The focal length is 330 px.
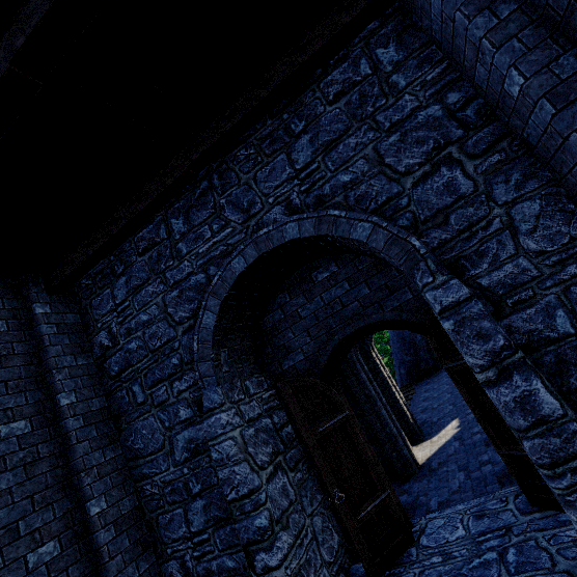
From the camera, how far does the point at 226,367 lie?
4713 millimetres

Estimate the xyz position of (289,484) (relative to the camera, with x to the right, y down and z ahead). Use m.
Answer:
(0.01, 2.65, 4.56)

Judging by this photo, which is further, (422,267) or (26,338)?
(26,338)

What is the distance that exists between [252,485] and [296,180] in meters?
3.78

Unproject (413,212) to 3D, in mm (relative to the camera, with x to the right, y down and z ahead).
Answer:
(1363, -839, 3624)

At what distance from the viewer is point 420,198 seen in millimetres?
3603

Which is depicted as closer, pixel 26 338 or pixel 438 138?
pixel 438 138

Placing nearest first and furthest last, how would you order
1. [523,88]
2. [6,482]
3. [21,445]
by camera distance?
[523,88]
[6,482]
[21,445]

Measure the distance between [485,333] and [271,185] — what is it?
299cm

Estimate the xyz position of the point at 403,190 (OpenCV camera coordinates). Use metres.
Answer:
(1.27, -1.10, 3.68)

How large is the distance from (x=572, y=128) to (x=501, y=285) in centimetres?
139

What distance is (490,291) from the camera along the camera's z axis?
329cm

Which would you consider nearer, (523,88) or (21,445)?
(523,88)

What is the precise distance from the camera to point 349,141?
3.97 meters

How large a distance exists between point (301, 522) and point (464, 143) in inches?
193

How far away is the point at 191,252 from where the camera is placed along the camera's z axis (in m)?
4.82

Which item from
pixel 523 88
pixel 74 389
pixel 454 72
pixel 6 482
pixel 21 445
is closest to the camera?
pixel 523 88

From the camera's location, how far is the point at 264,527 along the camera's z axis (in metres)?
3.87

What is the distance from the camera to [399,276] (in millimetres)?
4866

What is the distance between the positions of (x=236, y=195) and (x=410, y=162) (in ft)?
7.44

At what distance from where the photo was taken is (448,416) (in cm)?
898

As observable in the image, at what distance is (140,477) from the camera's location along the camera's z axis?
4.91 meters

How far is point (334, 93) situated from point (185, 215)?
104 inches
